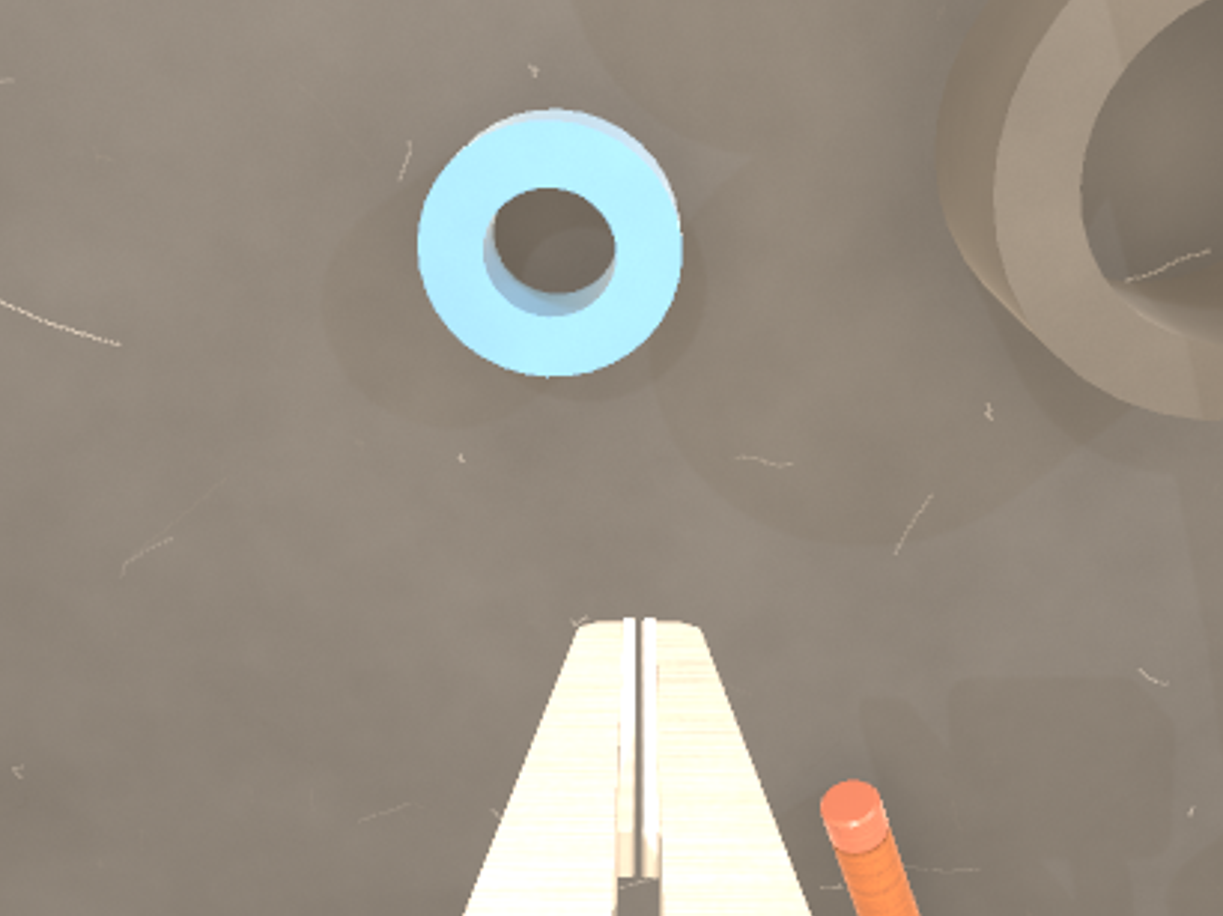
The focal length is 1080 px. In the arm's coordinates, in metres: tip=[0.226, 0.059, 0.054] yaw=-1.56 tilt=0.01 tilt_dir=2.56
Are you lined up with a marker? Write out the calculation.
Marker: pixel (887, 908)
Going straight down, the gripper lands at: (644, 259)
Gap right in the picture ≈ 0.073 m
Gap up in the picture ≈ -0.202 m
Picture right, in the arm's axes = (cos(yaw), sin(yaw)) = (cos(-1.56), sin(-1.56)) = (0.011, -1.000)
Picture up, in the arm's axes = (-sin(yaw), cos(yaw)) = (1.000, 0.011)
Move = gap right × picture right + gap up × picture up = 0.073 × (0.011, -1.000) + (-0.202) × (1.000, 0.011) = (-0.201, -0.075) m
Target = tip + move = (0.226, 0.059) + (-0.201, -0.075) = (0.025, -0.016) m
Length of the move = √((-0.201)² + (-0.075)²) = 0.215 m
Lined up (within 0.02 m)? 0.215 ≥ 0.02, so no
